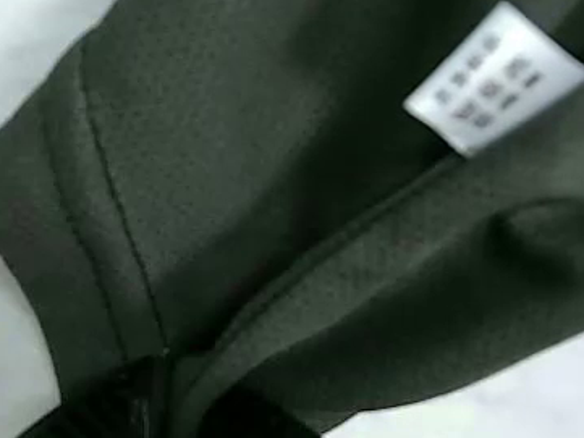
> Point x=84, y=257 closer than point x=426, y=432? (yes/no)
Yes
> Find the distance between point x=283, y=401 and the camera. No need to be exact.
About 5 inches
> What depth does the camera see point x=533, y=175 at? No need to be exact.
About 4 inches
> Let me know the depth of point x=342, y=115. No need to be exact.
About 4 inches
